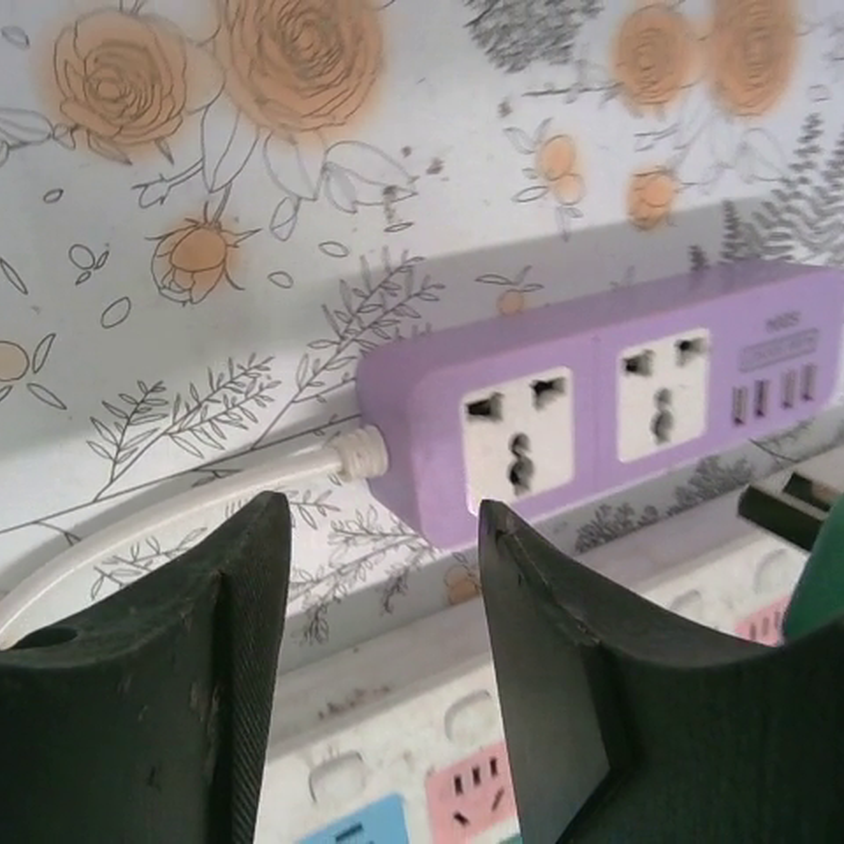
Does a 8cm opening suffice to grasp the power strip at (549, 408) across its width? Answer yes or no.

Yes

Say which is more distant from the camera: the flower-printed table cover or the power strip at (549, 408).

The power strip

